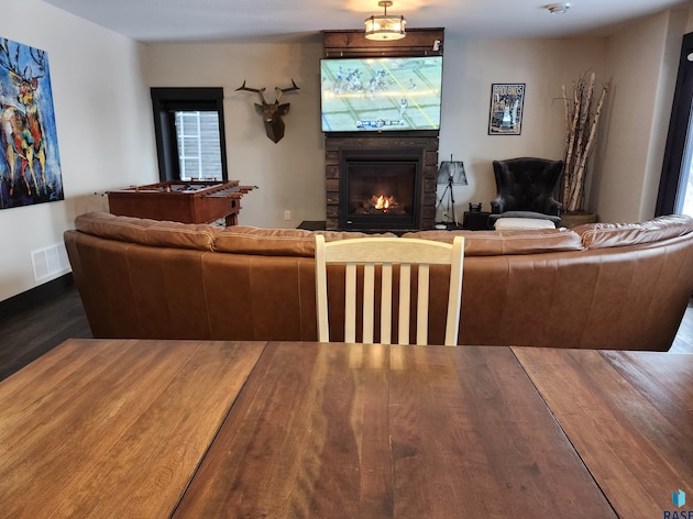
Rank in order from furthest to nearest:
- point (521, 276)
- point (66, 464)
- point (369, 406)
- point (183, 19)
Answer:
point (183, 19), point (521, 276), point (369, 406), point (66, 464)

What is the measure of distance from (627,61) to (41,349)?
5825 mm

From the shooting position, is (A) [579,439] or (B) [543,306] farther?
(B) [543,306]

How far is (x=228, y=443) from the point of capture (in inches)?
31.6

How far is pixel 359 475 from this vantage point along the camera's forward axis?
2.39 feet

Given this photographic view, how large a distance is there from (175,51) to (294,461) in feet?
19.6

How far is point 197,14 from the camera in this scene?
429cm

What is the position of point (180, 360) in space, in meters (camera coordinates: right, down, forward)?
(-0.38, 0.23, 1.10)

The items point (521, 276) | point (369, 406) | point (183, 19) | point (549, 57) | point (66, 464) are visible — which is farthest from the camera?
point (549, 57)

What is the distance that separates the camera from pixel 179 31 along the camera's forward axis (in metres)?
4.96

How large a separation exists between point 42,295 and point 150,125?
8.86 feet

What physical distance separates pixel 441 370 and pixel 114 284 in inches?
73.8

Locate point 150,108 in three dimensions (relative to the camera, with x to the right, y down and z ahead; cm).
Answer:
(-238, -183, 573)

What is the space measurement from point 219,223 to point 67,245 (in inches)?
101

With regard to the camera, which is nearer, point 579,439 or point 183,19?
point 579,439

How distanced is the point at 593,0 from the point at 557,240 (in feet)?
9.68

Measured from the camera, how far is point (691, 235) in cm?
237

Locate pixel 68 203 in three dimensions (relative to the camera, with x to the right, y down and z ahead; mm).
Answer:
(-2446, -490, 4171)

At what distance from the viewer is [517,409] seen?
2.99 feet

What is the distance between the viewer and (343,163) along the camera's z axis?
543 cm

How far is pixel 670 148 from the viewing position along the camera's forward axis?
4340 millimetres

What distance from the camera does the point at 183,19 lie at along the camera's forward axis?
14.6 ft

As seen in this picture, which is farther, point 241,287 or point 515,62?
point 515,62
